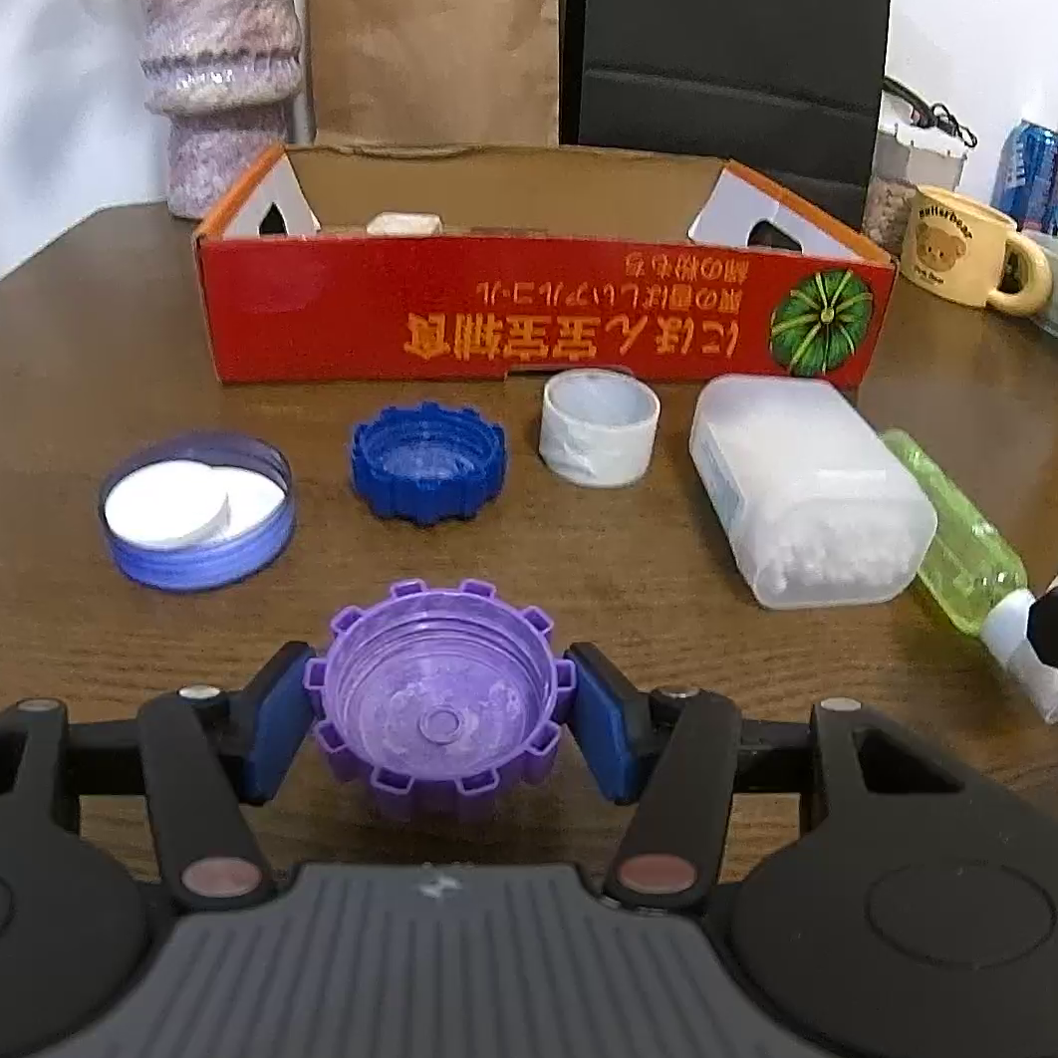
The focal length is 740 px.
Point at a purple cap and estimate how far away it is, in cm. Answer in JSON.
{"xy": [442, 692], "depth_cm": 14.6}
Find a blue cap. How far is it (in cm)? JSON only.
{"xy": [426, 457], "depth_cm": 26.8}
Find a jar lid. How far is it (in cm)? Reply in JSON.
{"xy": [196, 510], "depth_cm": 23.2}
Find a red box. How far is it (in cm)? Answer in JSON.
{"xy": [544, 310], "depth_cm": 32.3}
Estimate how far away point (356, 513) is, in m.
0.264
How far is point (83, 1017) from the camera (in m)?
0.038
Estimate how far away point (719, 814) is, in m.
0.070
